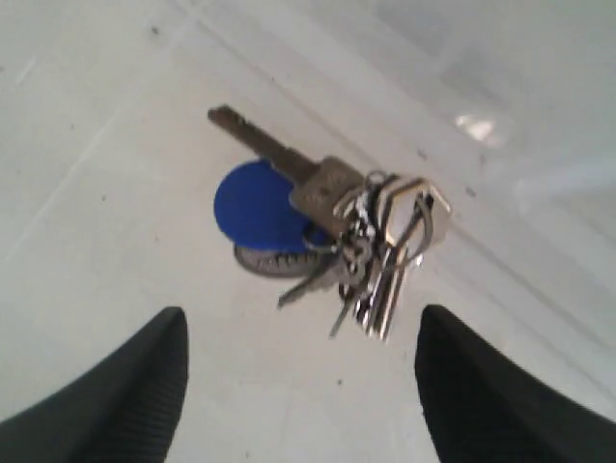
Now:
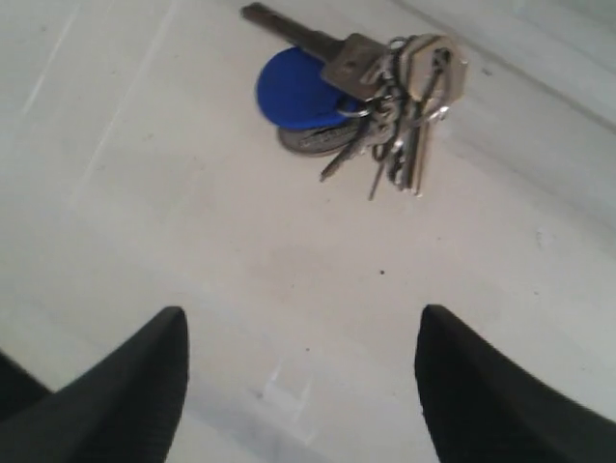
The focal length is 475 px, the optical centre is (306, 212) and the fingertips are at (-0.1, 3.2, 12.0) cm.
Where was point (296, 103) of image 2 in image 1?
[258, 223]
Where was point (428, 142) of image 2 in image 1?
[400, 289]
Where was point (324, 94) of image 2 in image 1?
[290, 218]
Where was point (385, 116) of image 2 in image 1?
[355, 255]
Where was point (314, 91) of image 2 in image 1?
[279, 213]
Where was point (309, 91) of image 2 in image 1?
[273, 212]
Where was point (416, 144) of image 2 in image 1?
[388, 289]
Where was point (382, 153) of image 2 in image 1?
[348, 293]
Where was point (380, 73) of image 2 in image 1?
[355, 208]
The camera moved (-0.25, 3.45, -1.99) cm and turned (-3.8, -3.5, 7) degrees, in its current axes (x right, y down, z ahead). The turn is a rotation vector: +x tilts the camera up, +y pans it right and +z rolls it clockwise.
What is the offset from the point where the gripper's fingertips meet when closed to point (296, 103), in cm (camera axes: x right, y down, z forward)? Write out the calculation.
In image 1: (258, 223)
Lens distortion: small
With the camera's turn undone = (258, 223) rotated by (3.8, 3.5, -7) degrees = (287, 196)
Disparity in y = 196 - 103 = 93 px
Pixels from centre = 196 - 212 = -16 px
Depth = (focal length * move down - pixels from centre * move ahead) / disparity = (475 * 3.45 - (-16) * (-1.99)) / 93 = (1638.75 - 31.84) / 93 = 1606.91 / 93 = 17.3 cm
Right of the camera = (x - centre x) * depth / focal length = (296 - 306) * 17.3 / 475 = -0.4 cm
Down from the camera = (y - centre y) * depth / focal length = (103 - 212) * 17.3 / 475 = -4.0 cm
Offset = (right, down, depth) - fingertips = (-0.4, -4.0, 17.3) - (-0.1, 3.2, 12.0) = (-0.3, -7.2, 5.3) cm
Would closing now pinch that exact spot? no
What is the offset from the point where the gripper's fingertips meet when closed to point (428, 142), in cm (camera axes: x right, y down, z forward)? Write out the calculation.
In image 1: (400, 289)
Lens distortion: small
With the camera's turn undone = (400, 289) rotated by (3.8, 3.5, -7) degrees = (437, 244)
Disparity in y = 244 - 142 = 102 px
Pixels from centre = 244 - 212 = 32 px
Depth = (focal length * move down - pixels from centre * move ahead) / disparity = (475 * 3.45 - 32 * (-1.99)) / 102 = (1638.75 - (-63.68)) / 102 = 1702.43 / 102 = 16.7 cm
Right of the camera = (x - centre x) * depth / focal length = (428 - 306) * 16.7 / 475 = 4.3 cm
Down from the camera = (y - centre y) * depth / focal length = (142 - 212) * 16.7 / 475 = -2.5 cm
Offset = (right, down, depth) - fingertips = (4.3, -2.5, 16.7) - (-0.1, 3.2, 12.0) = (4.4, -5.7, 4.7) cm
Would closing now pinch that exact spot? no
